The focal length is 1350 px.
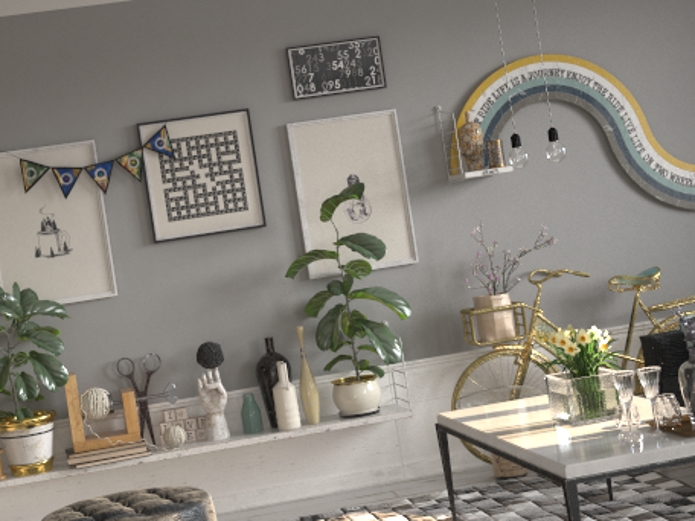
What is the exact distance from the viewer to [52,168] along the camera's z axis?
21.6ft

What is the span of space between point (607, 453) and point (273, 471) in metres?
2.75

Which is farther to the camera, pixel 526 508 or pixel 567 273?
pixel 567 273

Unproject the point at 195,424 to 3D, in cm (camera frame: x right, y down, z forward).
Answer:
(-75, 81, 667)

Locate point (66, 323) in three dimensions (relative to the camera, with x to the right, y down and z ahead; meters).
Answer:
(-1.40, 0.32, 6.65)

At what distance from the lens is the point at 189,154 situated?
676 centimetres

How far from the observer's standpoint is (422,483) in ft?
22.5

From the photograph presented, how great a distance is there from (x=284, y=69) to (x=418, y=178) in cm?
90

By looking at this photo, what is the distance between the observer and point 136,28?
6718 mm

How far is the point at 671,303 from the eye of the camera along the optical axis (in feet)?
23.6

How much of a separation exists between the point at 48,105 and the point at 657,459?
361 cm

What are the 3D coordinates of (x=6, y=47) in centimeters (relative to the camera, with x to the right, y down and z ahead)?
(-169, -106, 658)

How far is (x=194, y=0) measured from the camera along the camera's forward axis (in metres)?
6.78

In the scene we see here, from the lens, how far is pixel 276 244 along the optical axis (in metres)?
6.88

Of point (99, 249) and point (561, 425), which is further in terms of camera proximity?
point (99, 249)

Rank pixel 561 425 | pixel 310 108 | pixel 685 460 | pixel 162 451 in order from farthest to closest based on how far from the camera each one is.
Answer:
pixel 310 108 → pixel 162 451 → pixel 561 425 → pixel 685 460

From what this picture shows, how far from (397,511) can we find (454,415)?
813 millimetres

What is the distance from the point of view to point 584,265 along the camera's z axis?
7234 mm

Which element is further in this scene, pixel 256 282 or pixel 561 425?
pixel 256 282

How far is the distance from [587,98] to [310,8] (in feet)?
5.06

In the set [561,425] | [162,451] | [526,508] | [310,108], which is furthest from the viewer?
[310,108]

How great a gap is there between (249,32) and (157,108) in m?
0.61

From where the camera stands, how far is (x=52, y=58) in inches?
261
